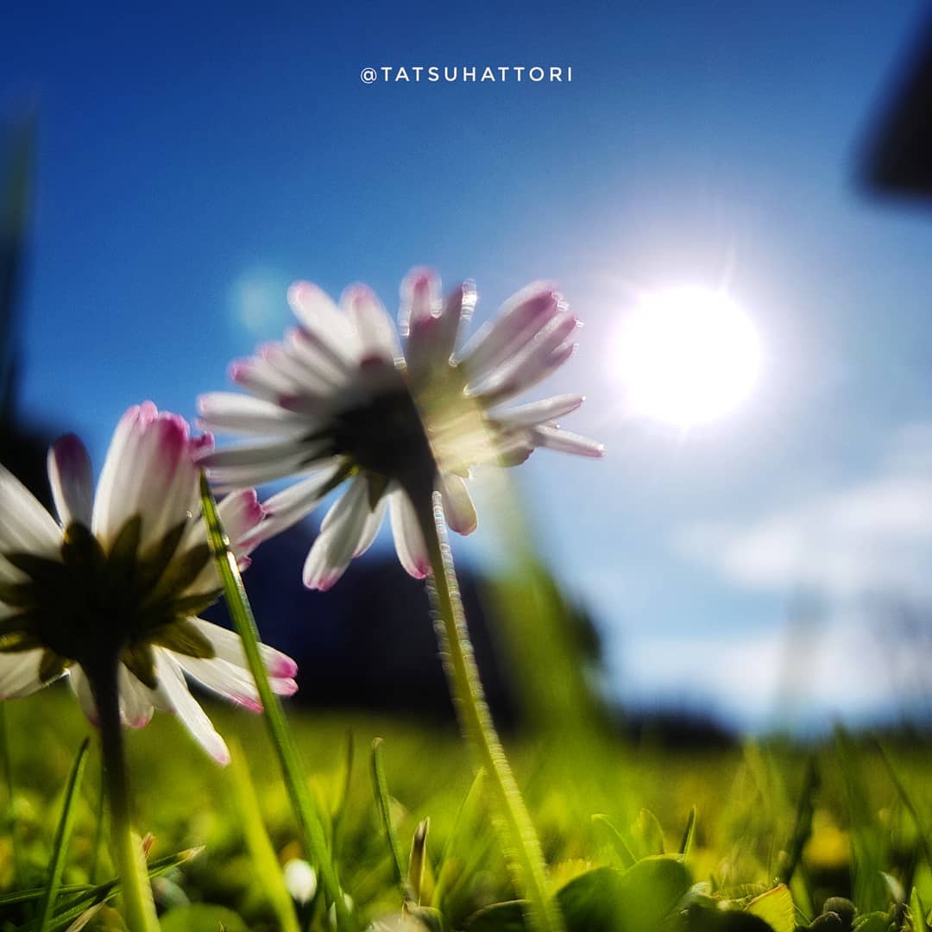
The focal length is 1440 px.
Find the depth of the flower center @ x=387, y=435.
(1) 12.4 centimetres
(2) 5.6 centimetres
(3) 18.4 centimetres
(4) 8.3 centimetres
(4) 8.3 centimetres
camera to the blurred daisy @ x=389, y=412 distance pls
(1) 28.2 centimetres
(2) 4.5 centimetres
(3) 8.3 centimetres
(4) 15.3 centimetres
(3) 8.3 centimetres
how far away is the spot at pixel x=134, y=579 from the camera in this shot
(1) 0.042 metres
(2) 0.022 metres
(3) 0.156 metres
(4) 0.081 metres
(4) 0.081 metres
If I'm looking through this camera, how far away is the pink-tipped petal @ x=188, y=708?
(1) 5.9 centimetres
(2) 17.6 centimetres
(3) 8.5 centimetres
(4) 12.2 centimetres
(3) 8.5 centimetres
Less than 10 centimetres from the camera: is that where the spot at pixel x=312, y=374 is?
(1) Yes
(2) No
(1) Yes
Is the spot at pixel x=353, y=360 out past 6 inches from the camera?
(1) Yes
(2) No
(2) No
